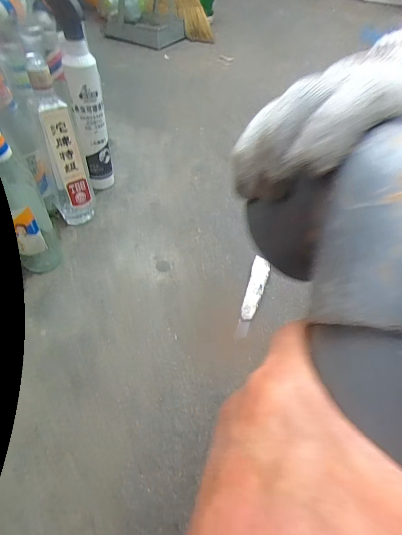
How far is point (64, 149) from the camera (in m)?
0.54
